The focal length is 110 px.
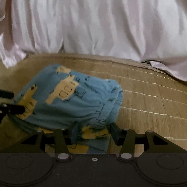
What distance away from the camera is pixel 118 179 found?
0.120 feet

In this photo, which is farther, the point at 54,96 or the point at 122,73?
the point at 122,73

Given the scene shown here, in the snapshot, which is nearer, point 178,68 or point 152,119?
point 152,119

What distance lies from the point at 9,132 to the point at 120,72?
0.350m

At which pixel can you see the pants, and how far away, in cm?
(79,103), 19.5 cm

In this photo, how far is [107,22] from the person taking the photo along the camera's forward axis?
13.59 inches

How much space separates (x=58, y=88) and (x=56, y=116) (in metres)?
0.061

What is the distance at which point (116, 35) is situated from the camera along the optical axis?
14.86 inches

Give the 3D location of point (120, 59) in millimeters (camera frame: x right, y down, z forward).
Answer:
(109, -140, 410)

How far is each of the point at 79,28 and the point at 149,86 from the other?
352 millimetres

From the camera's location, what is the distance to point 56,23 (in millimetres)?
404

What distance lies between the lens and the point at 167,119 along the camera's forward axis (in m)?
0.192

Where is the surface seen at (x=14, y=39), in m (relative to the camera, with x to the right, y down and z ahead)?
(-0.474, -0.333, 0.451)

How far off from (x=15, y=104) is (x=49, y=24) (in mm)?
429

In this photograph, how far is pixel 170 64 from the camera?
332 mm

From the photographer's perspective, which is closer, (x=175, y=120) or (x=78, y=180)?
(x=78, y=180)

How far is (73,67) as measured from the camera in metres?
0.357

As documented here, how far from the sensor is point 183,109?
20.5 centimetres
